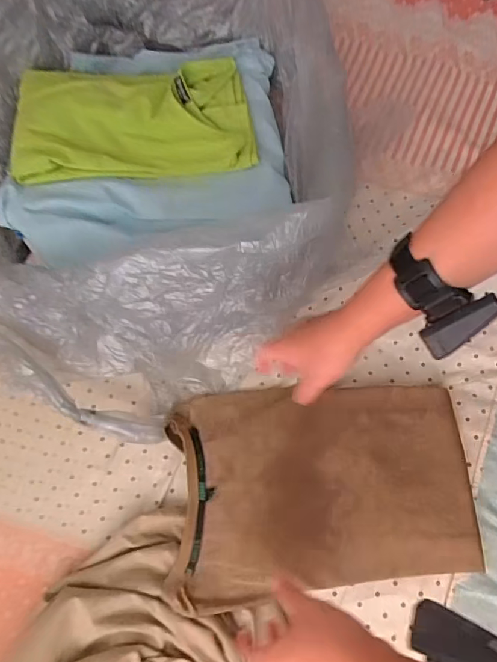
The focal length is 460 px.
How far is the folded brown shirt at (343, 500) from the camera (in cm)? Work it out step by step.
Endpoints: (178, 551), (483, 553)
Physical span ≈ 38.3 cm
Apparent span = √((483 − 178)² + (553 − 551)²) = 305 px
Depth = focal length × physical span / apparent span = 460 × 38.3 / 305 = 57.8 cm
